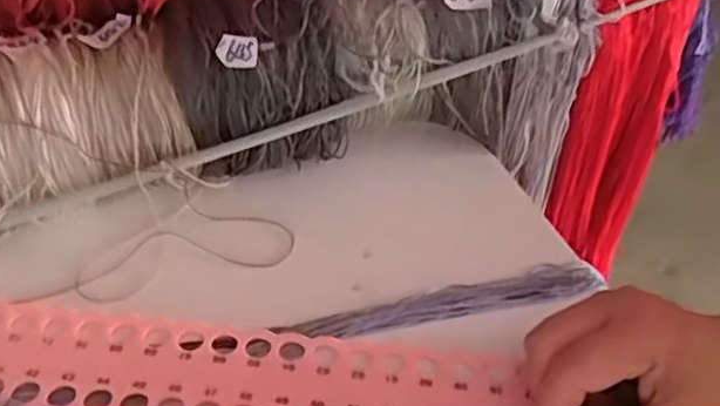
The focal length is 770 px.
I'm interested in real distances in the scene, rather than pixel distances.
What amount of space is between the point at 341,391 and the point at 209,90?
0.157 m

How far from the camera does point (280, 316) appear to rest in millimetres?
374

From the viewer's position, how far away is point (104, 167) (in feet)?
1.226

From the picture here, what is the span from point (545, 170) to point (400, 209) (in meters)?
0.117

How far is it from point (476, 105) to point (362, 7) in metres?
0.088

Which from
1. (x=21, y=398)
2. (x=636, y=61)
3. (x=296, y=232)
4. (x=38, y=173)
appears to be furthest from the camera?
(x=636, y=61)

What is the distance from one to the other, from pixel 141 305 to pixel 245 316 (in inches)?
1.98

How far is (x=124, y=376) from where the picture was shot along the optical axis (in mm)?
340

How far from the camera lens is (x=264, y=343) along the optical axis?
14.19 inches

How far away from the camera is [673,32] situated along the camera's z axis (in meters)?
0.452

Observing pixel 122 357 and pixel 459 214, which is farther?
pixel 459 214

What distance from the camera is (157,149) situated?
1.249 feet

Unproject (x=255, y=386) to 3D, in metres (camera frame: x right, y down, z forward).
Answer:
(-0.047, 0.081, 0.341)

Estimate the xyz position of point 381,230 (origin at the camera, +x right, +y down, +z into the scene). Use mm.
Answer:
(12, 15, 414)

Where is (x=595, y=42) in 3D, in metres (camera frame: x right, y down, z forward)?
(0.130, -0.088, 0.428)

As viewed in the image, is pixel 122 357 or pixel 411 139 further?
pixel 411 139

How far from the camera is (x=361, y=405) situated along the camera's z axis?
1.115 feet

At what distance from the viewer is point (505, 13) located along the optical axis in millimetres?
411

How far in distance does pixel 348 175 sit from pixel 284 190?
1.45 inches

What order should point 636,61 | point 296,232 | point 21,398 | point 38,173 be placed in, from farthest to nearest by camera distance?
point 636,61 → point 296,232 → point 38,173 → point 21,398

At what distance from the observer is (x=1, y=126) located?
1.158 feet

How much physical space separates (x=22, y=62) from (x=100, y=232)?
98 millimetres

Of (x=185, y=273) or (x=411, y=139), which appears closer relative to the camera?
(x=185, y=273)
